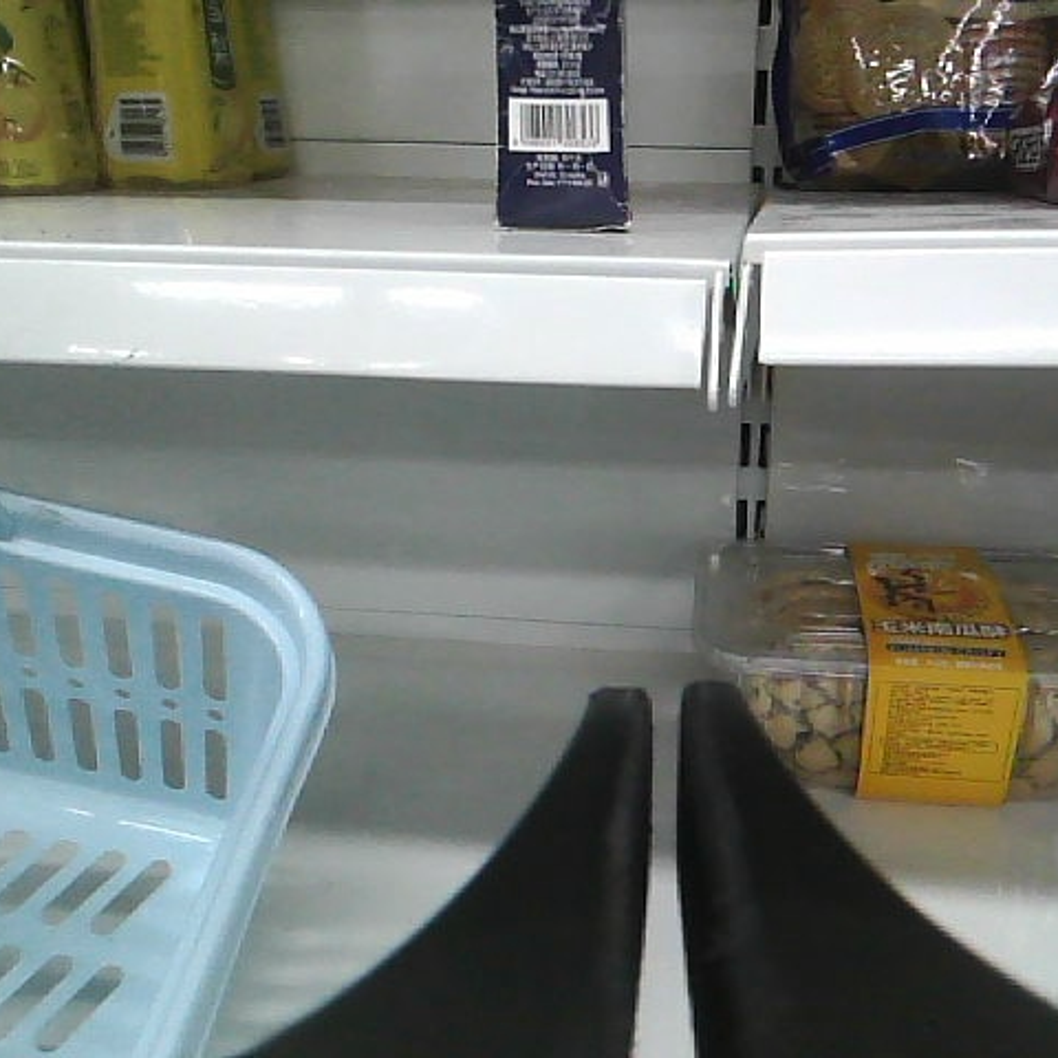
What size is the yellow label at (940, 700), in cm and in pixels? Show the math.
Real span ≈ 14.4 cm
Edges: (935, 546), (944, 800)
Span in the image = √((944 − 935)² + (800 − 546)²) = 254 px
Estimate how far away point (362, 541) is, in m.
0.711
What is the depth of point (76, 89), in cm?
49.2
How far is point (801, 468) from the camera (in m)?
0.660
